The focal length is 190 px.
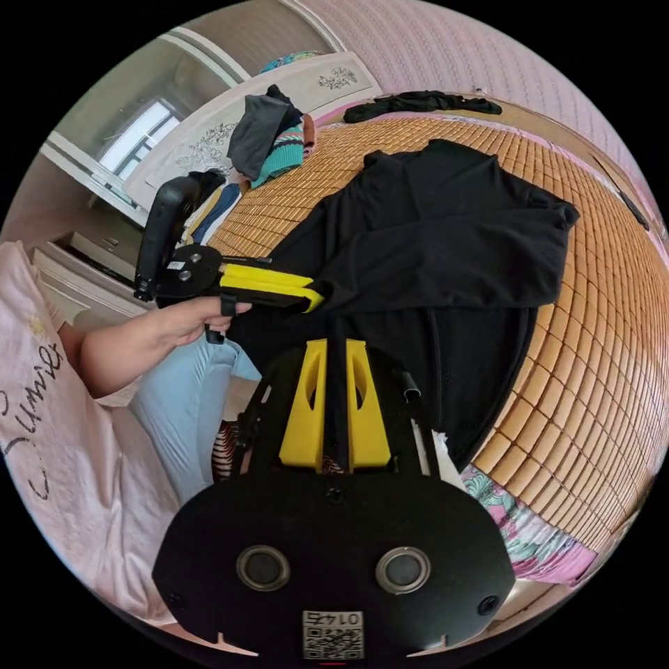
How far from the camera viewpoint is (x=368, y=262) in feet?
0.693

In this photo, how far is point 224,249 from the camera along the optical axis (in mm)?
440

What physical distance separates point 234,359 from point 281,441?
1.256ft

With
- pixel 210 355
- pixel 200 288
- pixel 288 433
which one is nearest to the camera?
pixel 288 433

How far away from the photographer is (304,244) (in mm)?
274

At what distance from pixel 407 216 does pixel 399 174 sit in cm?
11.8

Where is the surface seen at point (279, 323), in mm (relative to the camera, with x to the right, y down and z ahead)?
(-75, -24, 249)

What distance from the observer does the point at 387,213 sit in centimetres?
23.1

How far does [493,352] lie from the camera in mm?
138

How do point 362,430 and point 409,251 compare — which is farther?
point 409,251

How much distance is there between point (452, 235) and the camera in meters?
0.184

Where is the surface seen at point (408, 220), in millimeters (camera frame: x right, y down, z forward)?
(94, -156, 214)

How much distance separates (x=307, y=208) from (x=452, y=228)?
265 mm

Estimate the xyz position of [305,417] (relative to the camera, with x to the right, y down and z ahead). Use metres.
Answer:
(-0.012, 0.029, 0.071)

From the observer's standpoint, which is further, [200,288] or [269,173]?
[269,173]

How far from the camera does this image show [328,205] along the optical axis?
0.267 meters

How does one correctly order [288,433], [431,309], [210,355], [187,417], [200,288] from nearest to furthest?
[288,433]
[200,288]
[431,309]
[187,417]
[210,355]

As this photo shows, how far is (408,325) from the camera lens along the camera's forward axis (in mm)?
178

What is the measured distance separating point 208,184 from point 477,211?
2.565 ft

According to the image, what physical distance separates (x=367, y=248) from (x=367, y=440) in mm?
212

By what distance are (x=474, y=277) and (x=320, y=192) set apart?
335 millimetres

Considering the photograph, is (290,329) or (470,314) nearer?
(470,314)

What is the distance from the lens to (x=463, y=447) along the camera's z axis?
0.410 feet
